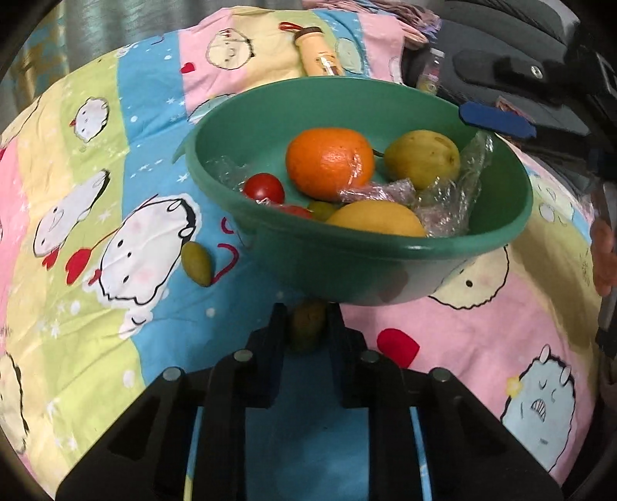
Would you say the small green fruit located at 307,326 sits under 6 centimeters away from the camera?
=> No
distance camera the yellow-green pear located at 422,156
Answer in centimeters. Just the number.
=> 14.8
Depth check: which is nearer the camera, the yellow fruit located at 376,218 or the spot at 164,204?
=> yellow fruit located at 376,218
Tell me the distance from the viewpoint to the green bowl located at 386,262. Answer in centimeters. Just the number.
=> 6.6
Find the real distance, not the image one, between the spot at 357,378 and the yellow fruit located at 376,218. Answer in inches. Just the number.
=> 2.7
